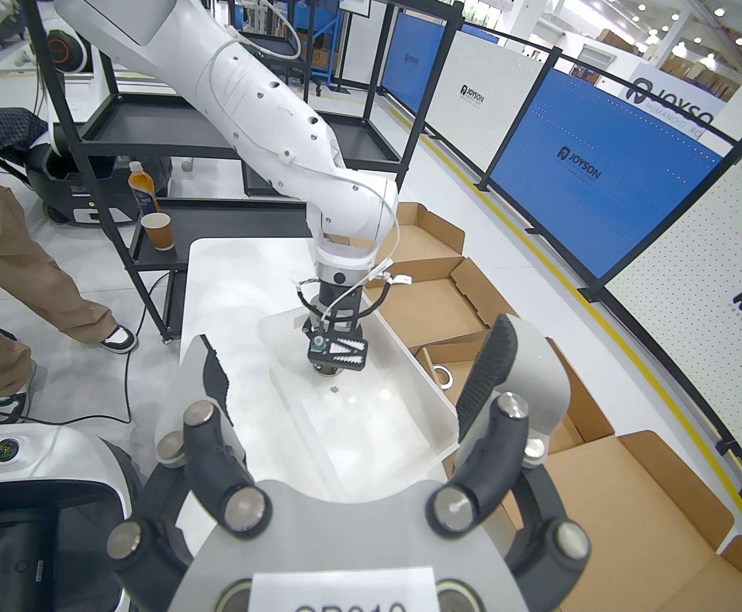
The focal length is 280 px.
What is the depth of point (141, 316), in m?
1.112
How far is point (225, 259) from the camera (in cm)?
57.3
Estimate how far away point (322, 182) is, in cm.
29.1
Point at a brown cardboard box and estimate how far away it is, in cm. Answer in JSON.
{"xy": [635, 510], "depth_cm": 37.1}
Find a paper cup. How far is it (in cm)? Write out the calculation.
Position in the image: (158, 226)
Opposite edges: (154, 212), (159, 250)
Size in pixels = sqrt((159 - 154)**2 + (250 - 212)**2) = 38 px
True size ~ 10.8 cm
Depth = focal length * true size / size in pixels = 280 * 10.8 / 38 = 79.6 cm
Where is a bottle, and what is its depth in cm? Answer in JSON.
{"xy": [140, 181], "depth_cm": 77.5}
